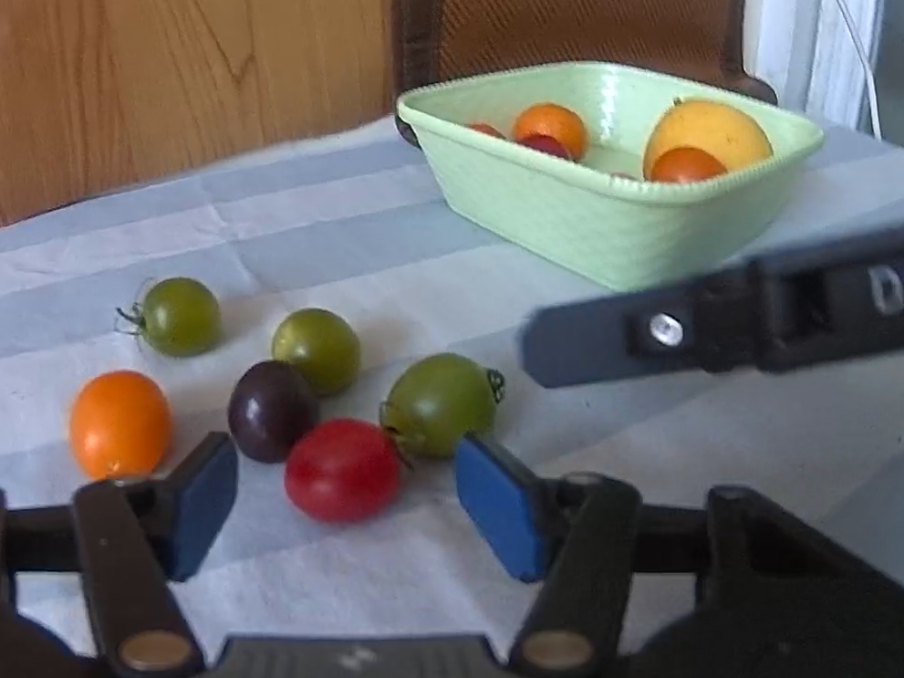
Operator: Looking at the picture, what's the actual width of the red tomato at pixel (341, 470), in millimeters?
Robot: 29 mm
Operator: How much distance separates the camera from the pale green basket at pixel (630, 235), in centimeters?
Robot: 23.5 cm
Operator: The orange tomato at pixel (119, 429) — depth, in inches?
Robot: 6.9 in
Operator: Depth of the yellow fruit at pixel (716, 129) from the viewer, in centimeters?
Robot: 25.8 cm
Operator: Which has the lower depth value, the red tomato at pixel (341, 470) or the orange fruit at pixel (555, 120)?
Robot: The red tomato
